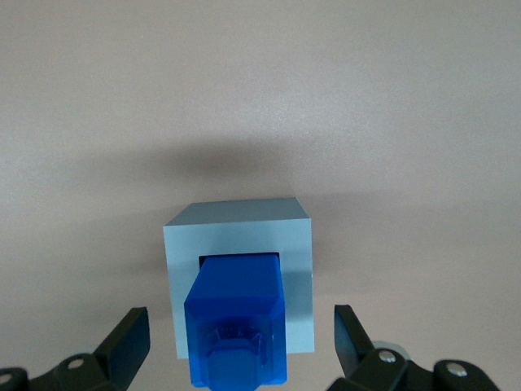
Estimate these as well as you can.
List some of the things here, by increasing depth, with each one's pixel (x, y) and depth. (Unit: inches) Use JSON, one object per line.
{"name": "blue plastic block", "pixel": [234, 306], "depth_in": 5.7}
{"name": "light blue square box", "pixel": [282, 226], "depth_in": 7.8}

